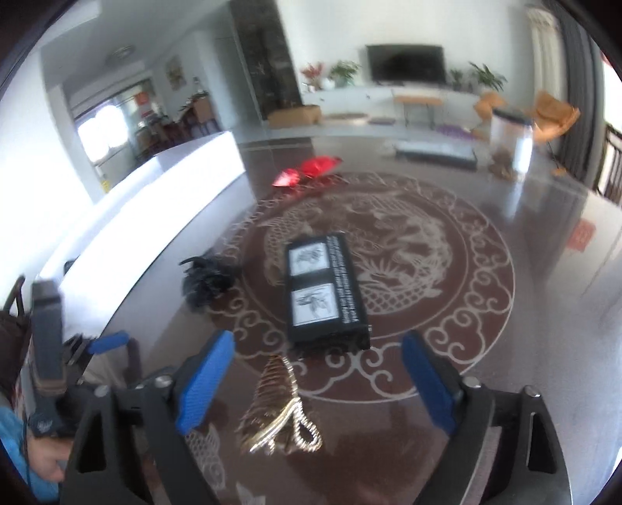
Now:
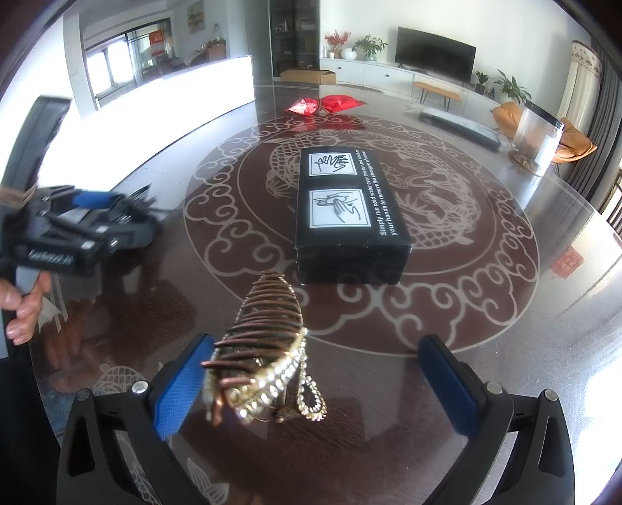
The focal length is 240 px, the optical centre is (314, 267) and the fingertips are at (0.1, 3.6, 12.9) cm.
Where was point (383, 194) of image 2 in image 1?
[349, 282]
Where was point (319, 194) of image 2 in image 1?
[299, 294]
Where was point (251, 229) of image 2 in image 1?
[259, 318]
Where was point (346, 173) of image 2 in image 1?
[319, 268]
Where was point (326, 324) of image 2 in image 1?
[320, 386]
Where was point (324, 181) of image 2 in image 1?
[303, 280]
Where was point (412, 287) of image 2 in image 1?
[384, 348]
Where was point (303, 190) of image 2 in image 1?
[288, 291]
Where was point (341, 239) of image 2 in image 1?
[317, 332]
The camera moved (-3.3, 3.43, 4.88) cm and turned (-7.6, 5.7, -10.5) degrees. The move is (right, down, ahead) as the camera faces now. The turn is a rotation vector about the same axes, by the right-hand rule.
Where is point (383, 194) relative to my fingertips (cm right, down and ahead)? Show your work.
Match in image 1: (349, 282)
Lens distortion: too large to triangulate
Depth ≈ 13.4 cm
Right of the camera ≈ 4.1 cm
Down from the camera ≈ -4.3 cm
From the fingertips = (right, down, depth) - fingertips = (4.1, -4.3, 13.4) - (0.1, 3.6, 12.9) = (4.0, -7.9, 0.5) cm
Is that point where the fingertips would close? no
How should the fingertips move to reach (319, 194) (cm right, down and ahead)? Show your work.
Match in image 1: (299, 294)
Lens distortion: small
With the camera's turn undone = (299, 294) rotated by (7.6, -5.7, 10.5) degrees = (273, 257)
Shift in y = 257 - 194 = 63 px
Pixels from centre = 257 - 267 = -10 px
Depth = (focal length · move down - pixels from centre · move ahead) / shift = (240 · 3.43 - (-10) · 4.88) / 63 = (823.2 - (-48.8)) / 63 = 872 / 63 = 13.8 cm
Right of the camera = (x - centre x) · depth / focal length = (319 - 314) · 13.8 / 240 = 0.3 cm
Down from the camera = (y - centre y) · depth / focal length = (194 - 267) · 13.8 / 240 = -4.2 cm
From the fingertips = (right, down, depth) - fingertips = (0.3, -4.2, 13.8) - (0.1, 3.6, 12.9) = (0.2, -7.8, 0.9) cm
Is that point where the fingertips would close? no
